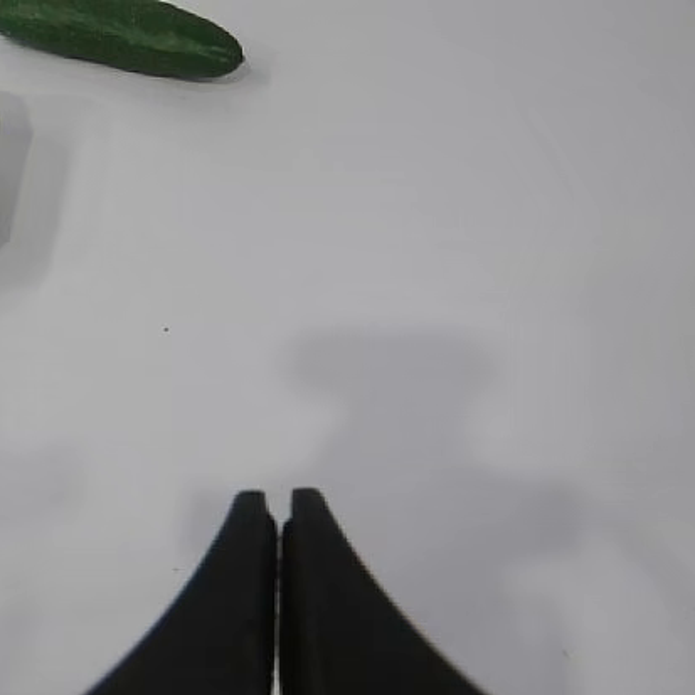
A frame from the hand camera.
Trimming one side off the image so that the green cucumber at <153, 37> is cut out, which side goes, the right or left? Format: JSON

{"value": "left"}

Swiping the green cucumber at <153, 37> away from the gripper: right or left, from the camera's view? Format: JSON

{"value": "left"}

